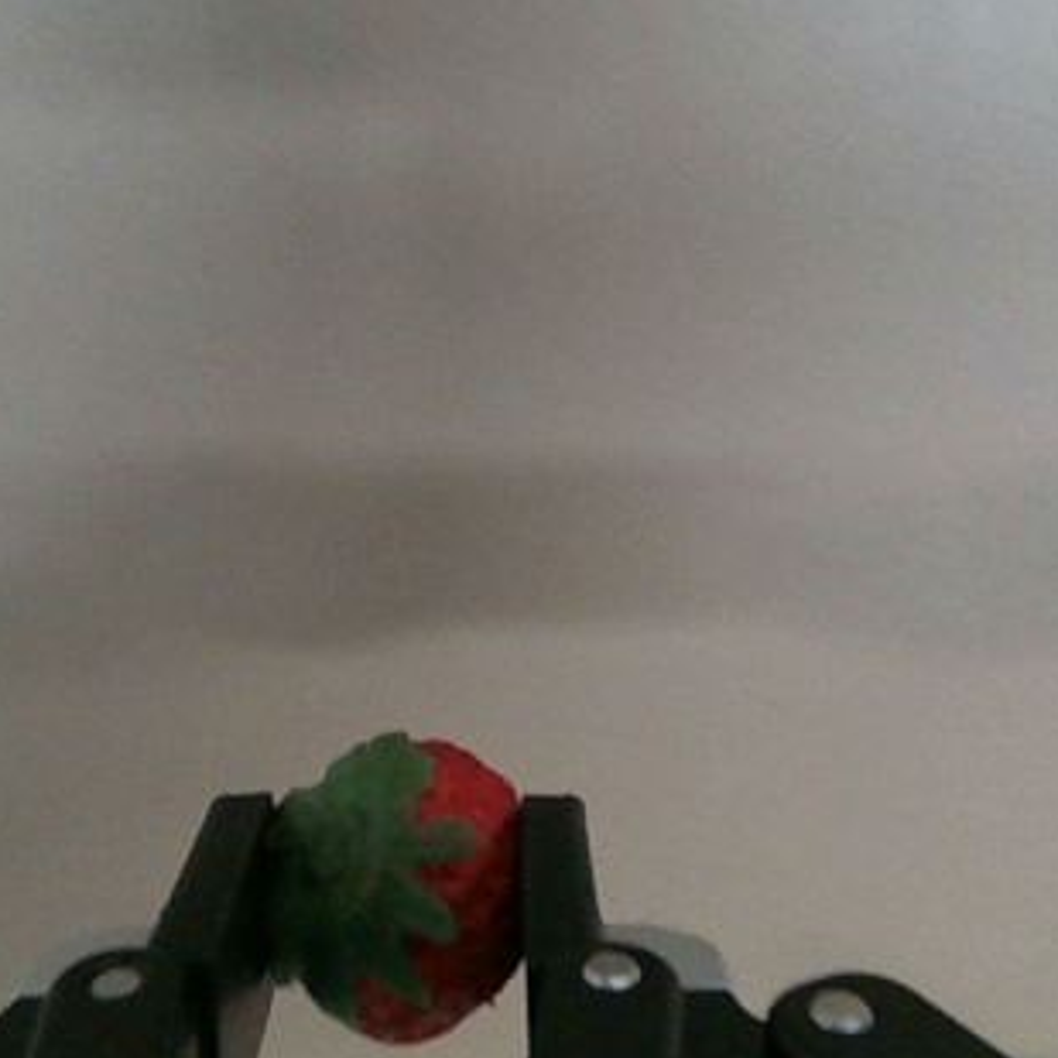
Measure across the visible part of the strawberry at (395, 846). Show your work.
Actual size ≈ 3.2 cm
Edges: (390, 1042), (399, 734)
Size in pixels = √((399 − 390)² + (1042 − 734)²) = 308 px
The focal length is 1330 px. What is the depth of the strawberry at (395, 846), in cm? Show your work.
Depth = focal length × actual size / size in pixels = 1330 × 3.2 / 308 = 13.8 cm
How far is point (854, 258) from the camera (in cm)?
22.0
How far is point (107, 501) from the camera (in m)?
0.252
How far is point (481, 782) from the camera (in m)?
0.151
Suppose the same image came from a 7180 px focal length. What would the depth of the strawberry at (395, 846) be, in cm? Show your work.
Depth = focal length × actual size / size in pixels = 7180 × 3.2 / 308 = 74.6 cm
